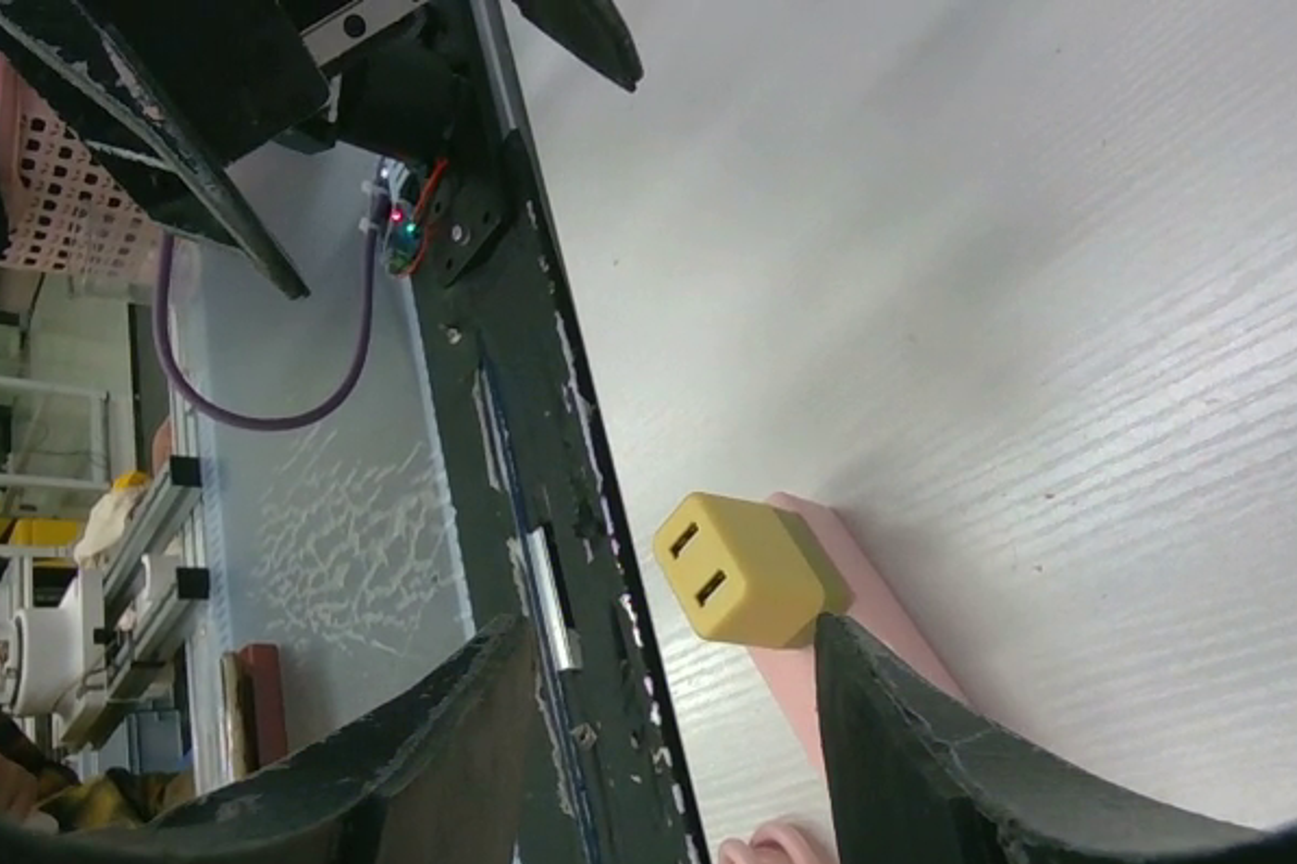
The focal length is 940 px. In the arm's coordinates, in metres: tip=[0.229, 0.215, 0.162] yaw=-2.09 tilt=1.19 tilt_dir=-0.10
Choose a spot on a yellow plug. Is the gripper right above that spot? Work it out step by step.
Yellow plug: pixel (751, 577)
Going straight down, the gripper lands at: (1079, 632)
Gap right in the image ≈ -0.058 m
Gap up in the image ≈ 0.015 m
Image right, in the arm's axes = (cos(yaw), sin(yaw)) = (cos(-2.09), sin(-2.09)) = (-0.496, -0.868)
Image up, in the arm's axes = (-sin(yaw), cos(yaw)) = (0.868, -0.496)
Move = gap right × image right + gap up × image up = -0.058 × (-0.496, -0.868) + 0.015 × (0.868, -0.496) = (0.042, 0.043) m
Target = tip + move = (0.229, 0.215) + (0.042, 0.043) = (0.271, 0.258) m
Length of the move = √(0.042² + 0.043²) = 0.060 m
Lined up (within 0.02 m)? 0.060 ≥ 0.02, so no
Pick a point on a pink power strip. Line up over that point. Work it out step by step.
Pink power strip: pixel (784, 664)
Going straight down, the gripper lands at: (1079, 632)
Gap right in the image ≈ -0.079 m
Gap up in the image ≈ -0.009 m
Image right, in the arm's axes = (cos(yaw), sin(yaw)) = (cos(-2.09), sin(-2.09)) = (-0.496, -0.868)
Image up, in the arm's axes = (-sin(yaw), cos(yaw)) = (0.868, -0.496)
Move = gap right × image right + gap up × image up = -0.079 × (-0.496, -0.868) + (-0.009) × (0.868, -0.496) = (0.031, 0.073) m
Target = tip + move = (0.229, 0.215) + (0.031, 0.073) = (0.260, 0.288) m
Length of the move = √(0.031² + 0.073²) = 0.079 m
Already lined up (within 0.02 m)? 0.079 ≥ 0.02, so no
